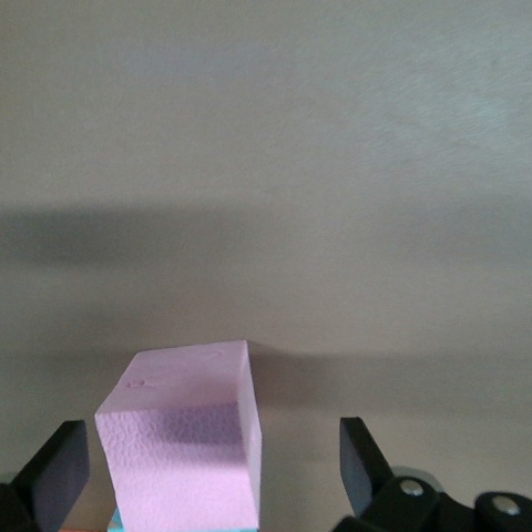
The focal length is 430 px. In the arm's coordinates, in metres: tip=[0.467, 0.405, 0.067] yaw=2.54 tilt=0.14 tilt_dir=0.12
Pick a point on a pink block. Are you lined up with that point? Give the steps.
Pink block: pixel (185, 438)
Where the gripper would land: (216, 417)
Error right in the picture ≈ -0.013 m
Error up in the picture ≈ -0.009 m
Picture right, in the arm's axes = (cos(yaw), sin(yaw)) = (cos(2.54), sin(2.54)) = (-0.824, 0.566)
Picture up, in the arm's axes = (-sin(yaw), cos(yaw)) = (-0.566, -0.824)
Move = error right * picture right + error up * picture up = -0.013 * (-0.824, 0.566) + (-0.009) * (-0.566, -0.824) = (0.016, 0.000) m
New position = tip + move = (0.467, 0.405) + (0.016, 0.000) = (0.483, 0.405) m
Length of the move = sqrt(0.016^2 + 0.000^2) = 0.016 m
Lined up (within 0.02 m)? 0.016 < 0.02, so yes
